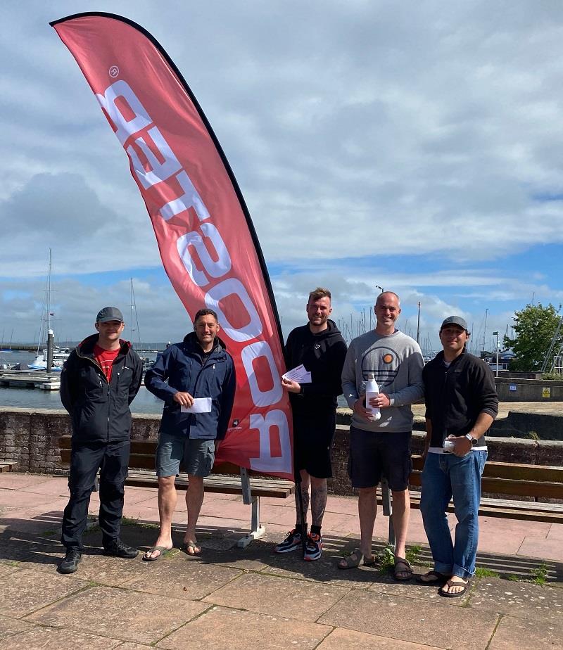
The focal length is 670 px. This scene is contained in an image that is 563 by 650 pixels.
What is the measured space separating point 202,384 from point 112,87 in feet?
8.86

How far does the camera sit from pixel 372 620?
13.3ft

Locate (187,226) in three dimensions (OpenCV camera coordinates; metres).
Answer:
(-0.79, -0.83, 5.67)

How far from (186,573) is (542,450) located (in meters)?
4.05

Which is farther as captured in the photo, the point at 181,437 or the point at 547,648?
the point at 181,437

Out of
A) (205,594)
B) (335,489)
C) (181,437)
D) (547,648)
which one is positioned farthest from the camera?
(335,489)

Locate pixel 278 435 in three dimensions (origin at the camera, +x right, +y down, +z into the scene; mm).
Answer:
(-26, 901, 5496)

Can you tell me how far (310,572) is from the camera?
16.0 feet

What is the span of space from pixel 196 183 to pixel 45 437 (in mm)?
4587

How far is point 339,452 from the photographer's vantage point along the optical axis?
757 centimetres

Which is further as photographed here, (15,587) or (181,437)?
(181,437)

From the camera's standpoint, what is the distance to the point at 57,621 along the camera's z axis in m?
3.97

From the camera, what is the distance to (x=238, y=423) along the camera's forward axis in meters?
5.67

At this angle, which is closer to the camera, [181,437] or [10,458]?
[181,437]

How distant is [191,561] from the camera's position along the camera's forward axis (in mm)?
5129

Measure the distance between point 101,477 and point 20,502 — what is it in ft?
7.17

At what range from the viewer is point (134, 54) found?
576cm

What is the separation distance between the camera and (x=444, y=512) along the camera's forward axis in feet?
15.5

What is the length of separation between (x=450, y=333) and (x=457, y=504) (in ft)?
3.86

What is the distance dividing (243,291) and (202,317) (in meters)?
0.43

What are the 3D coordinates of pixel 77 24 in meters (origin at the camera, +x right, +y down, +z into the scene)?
(-1.80, -2.66, 5.93)

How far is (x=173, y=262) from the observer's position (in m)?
5.65

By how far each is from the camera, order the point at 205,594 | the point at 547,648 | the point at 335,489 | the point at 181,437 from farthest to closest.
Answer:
the point at 335,489 → the point at 181,437 → the point at 205,594 → the point at 547,648
